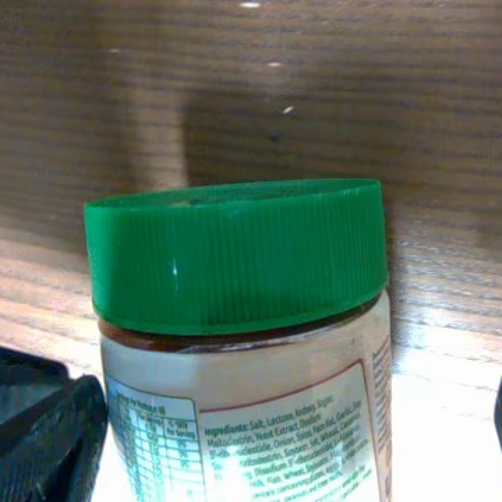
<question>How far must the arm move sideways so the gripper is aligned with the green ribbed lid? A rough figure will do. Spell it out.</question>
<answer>Left: seven millimetres.</answer>
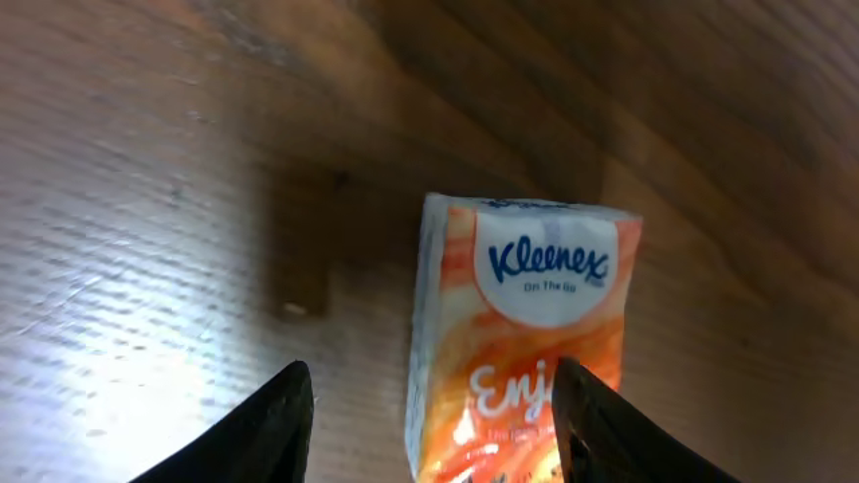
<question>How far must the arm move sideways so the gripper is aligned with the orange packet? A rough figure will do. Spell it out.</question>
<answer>Right: twenty-two millimetres.</answer>
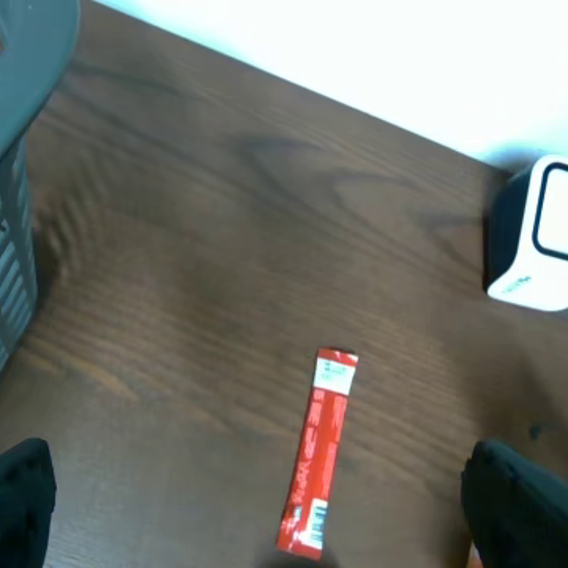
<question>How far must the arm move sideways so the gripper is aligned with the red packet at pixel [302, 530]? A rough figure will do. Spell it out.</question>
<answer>Right: thirty-three millimetres.</answer>
